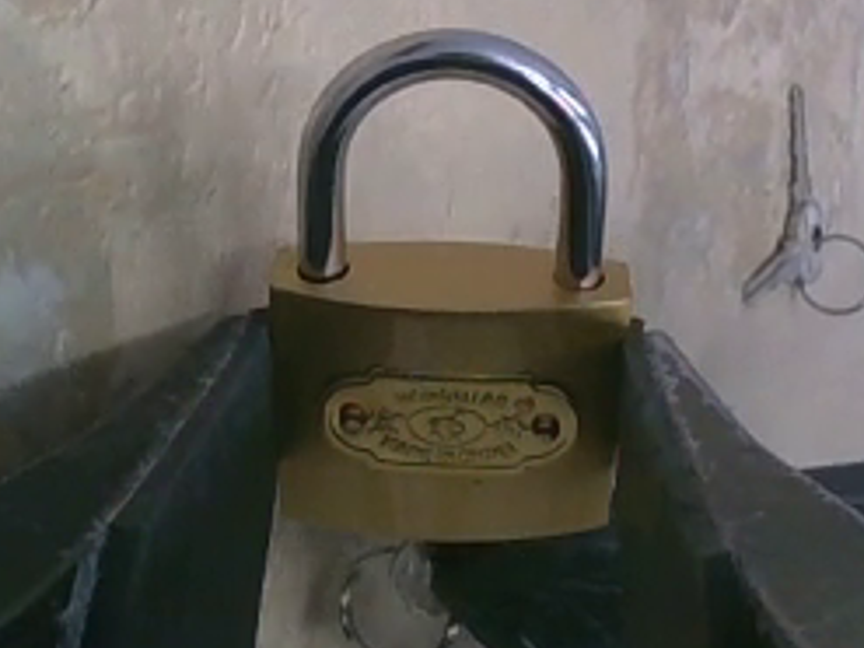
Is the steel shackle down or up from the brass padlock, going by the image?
up

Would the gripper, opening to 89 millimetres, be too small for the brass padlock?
No

